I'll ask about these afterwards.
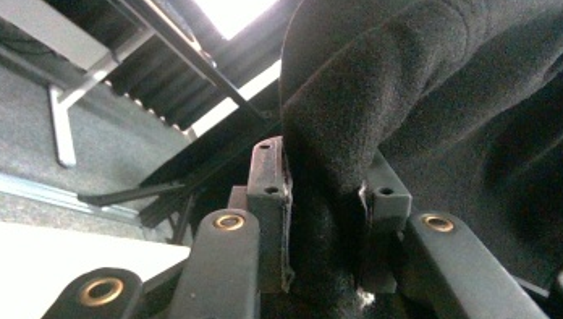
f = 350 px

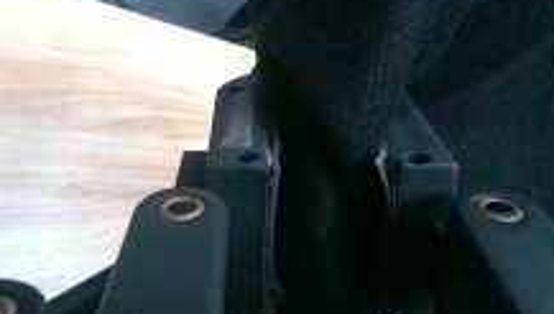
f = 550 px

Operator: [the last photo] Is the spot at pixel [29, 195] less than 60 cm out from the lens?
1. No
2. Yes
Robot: 2. Yes
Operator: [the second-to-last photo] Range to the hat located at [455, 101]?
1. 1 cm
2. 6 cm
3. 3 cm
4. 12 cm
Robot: 4. 12 cm
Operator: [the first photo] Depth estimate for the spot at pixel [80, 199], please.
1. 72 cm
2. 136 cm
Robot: 2. 136 cm
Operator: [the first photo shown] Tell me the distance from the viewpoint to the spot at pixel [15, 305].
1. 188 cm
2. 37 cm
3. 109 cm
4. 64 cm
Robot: 2. 37 cm
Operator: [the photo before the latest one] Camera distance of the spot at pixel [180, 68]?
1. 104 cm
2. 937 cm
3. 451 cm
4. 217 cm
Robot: 4. 217 cm
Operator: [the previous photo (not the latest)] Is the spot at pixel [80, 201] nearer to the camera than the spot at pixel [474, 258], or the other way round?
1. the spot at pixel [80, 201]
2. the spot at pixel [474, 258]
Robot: 2. the spot at pixel [474, 258]
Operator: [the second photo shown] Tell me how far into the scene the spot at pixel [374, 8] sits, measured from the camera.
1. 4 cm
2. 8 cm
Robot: 2. 8 cm
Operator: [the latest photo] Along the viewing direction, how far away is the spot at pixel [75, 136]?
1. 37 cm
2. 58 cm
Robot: 1. 37 cm
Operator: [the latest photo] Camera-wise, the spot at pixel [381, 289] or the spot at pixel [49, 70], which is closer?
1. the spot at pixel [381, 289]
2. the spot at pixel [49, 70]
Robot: 1. the spot at pixel [381, 289]
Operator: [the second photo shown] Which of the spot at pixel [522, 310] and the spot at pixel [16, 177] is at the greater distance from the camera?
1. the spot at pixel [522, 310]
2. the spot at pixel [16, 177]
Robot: 2. the spot at pixel [16, 177]
